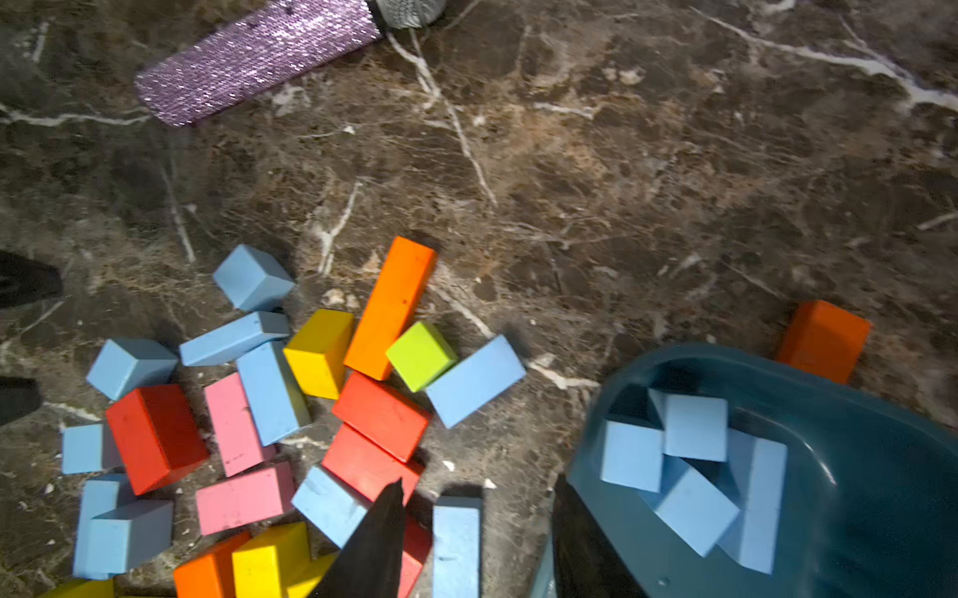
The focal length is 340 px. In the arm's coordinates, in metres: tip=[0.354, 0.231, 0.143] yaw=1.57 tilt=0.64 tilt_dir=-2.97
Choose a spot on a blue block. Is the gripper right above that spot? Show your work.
Blue block: pixel (490, 370)
Spot straight below the gripper: (501, 424)
Error right in the picture ≈ -0.005 m
Error up in the picture ≈ 0.033 m
Picture right, in the arm's axes = (cos(yaw), sin(yaw)) = (cos(1.57), sin(1.57)) = (0.001, 1.000)
Picture up, in the arm's axes = (-sin(yaw), cos(yaw)) = (-1.000, 0.001)
Move = error right · picture right + error up · picture up = -0.005 · (0.001, 1.000) + 0.033 · (-1.000, 0.001) = (-0.033, -0.005) m
Target = tip + move = (0.354, 0.231) + (-0.033, -0.005) = (0.321, 0.226) m
Distance to move = √((-0.033)² + (-0.005)²) = 0.033 m
Lined up (within 0.02 m)? 0.033 ≥ 0.02, so no
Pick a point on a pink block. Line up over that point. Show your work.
Pink block: pixel (241, 451)
Spot straight below the gripper: (501, 424)
Error right in the picture ≈ -0.174 m
Error up in the picture ≈ -0.018 m
Picture right, in the arm's axes = (cos(yaw), sin(yaw)) = (cos(1.57), sin(1.57)) = (0.001, 1.000)
Picture up, in the arm's axes = (-sin(yaw), cos(yaw)) = (-1.000, 0.001)
Move = error right · picture right + error up · picture up = -0.174 · (0.001, 1.000) + (-0.018) · (-1.000, 0.001) = (0.018, -0.174) m
Target = tip + move = (0.354, 0.231) + (0.018, -0.174) = (0.372, 0.057) m
Distance to move = √(0.018² + (-0.174)²) = 0.175 m
Lined up before moving (within 0.02 m)? 0.175 ≥ 0.02, so no
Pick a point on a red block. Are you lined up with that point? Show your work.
Red block: pixel (151, 422)
Spot straight below the gripper: (501, 424)
Error right in the picture ≈ -0.230 m
Error up in the picture ≈ 0.001 m
Picture right, in the arm's axes = (cos(yaw), sin(yaw)) = (cos(1.57), sin(1.57)) = (0.001, 1.000)
Picture up, in the arm's axes = (-sin(yaw), cos(yaw)) = (-1.000, 0.001)
Move = error right · picture right + error up · picture up = -0.230 · (0.001, 1.000) + 0.001 · (-1.000, 0.001) = (-0.001, -0.230) m
Target = tip + move = (0.354, 0.231) + (-0.001, -0.230) = (0.353, 0.001) m
Distance to move = √((-0.001)² + (-0.230)²) = 0.230 m
Lined up (within 0.02 m)? 0.230 ≥ 0.02, so no
